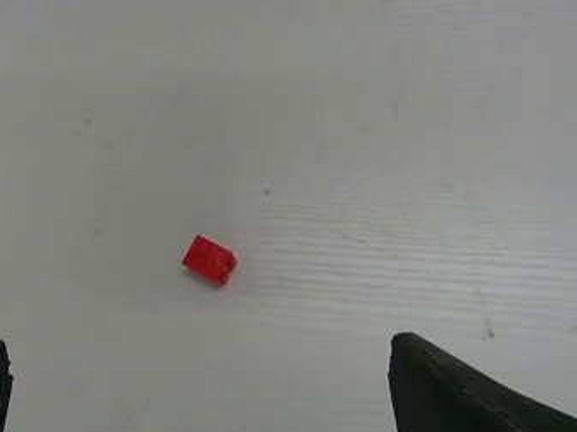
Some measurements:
(1) Estimate the distance from the fingertips to the lone small red brick at 210,259. Give it in centimeters. A rough figure will do. Leave out the unit.
Solution: 17
